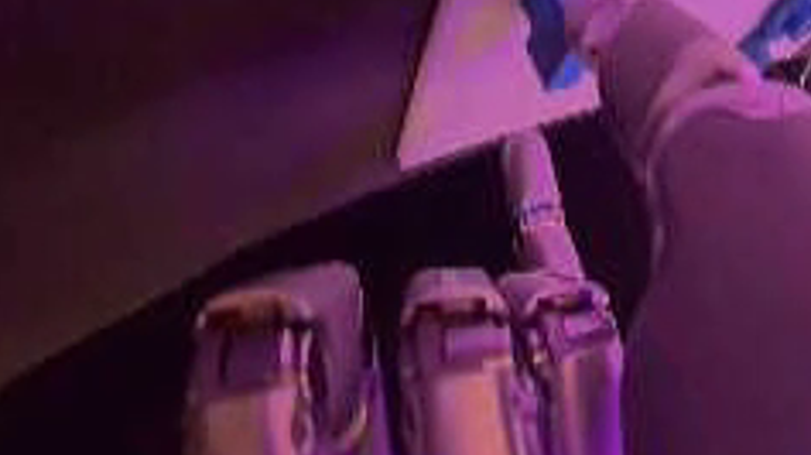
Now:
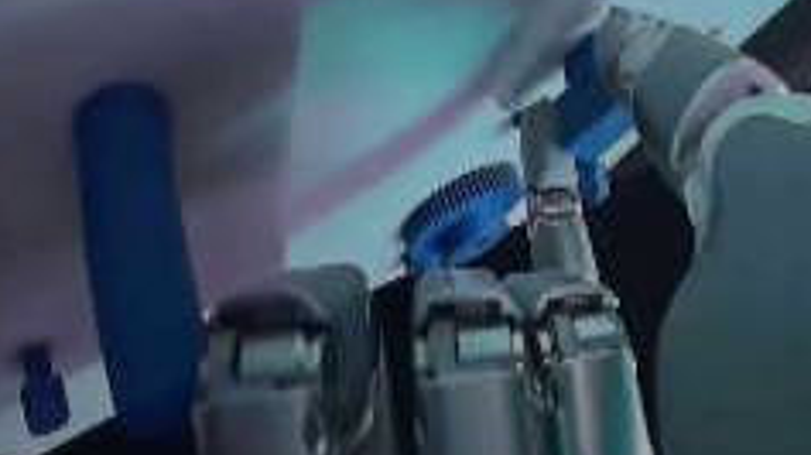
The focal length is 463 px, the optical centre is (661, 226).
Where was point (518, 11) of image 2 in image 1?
out of view
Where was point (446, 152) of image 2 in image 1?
out of view
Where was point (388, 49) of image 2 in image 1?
out of view
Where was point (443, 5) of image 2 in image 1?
out of view
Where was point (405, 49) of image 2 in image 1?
out of view
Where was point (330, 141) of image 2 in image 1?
out of view
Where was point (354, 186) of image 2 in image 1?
out of view
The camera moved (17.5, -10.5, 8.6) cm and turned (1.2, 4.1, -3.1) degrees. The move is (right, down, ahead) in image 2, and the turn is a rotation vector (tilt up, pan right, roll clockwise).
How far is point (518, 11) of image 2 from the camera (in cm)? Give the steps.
Same point in image 1: out of view, so can't triangulate
Depth ≈ 11.8 cm
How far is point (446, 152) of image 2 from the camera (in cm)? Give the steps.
Same point in image 1: out of view, so can't triangulate
Depth ≈ 16.3 cm
